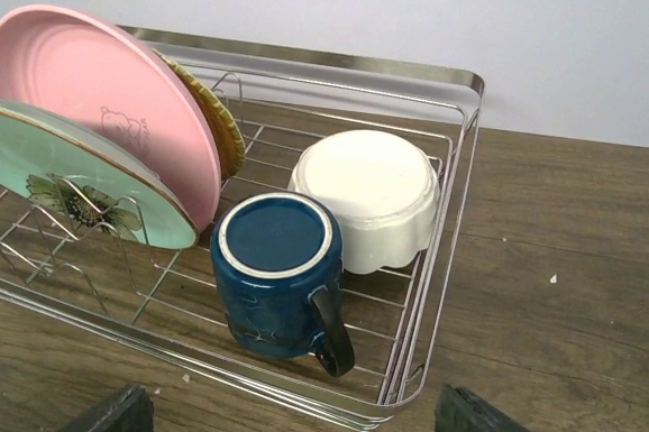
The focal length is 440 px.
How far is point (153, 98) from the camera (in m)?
0.314
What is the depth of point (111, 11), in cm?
51.5
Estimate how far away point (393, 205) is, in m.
0.339
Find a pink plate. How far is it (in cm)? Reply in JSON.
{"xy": [61, 61], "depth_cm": 32.4}
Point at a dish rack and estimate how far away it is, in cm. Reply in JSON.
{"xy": [148, 299], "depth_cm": 38.1}
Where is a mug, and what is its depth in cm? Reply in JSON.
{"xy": [275, 244], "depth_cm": 26.9}
